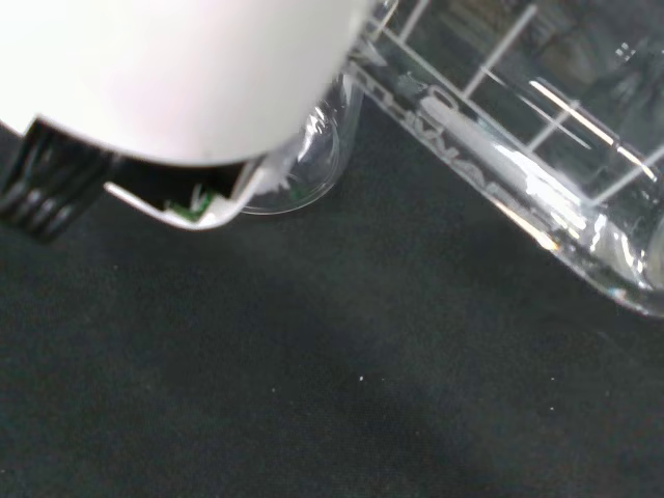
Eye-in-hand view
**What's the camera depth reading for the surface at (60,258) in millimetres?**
Close to 202 mm.

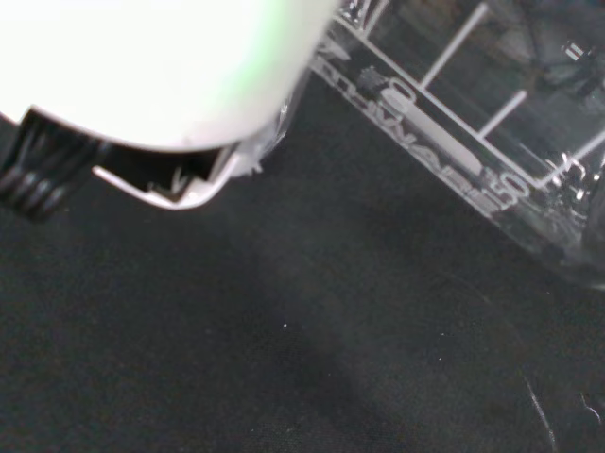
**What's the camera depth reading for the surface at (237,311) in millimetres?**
Close to 202 mm.

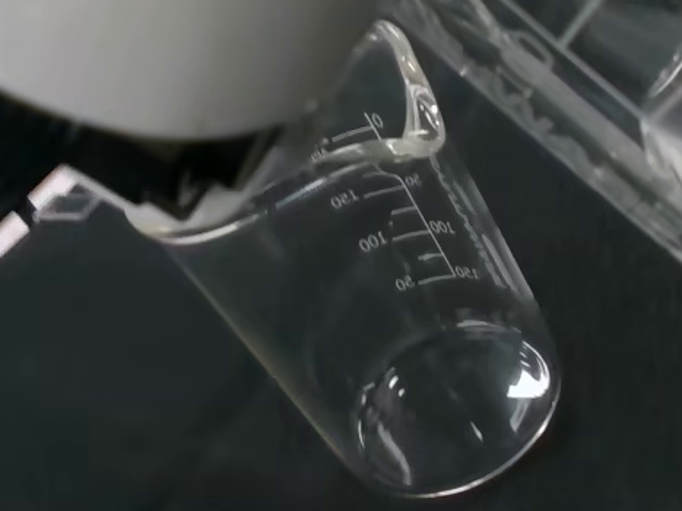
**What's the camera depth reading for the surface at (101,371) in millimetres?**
Close to 333 mm.

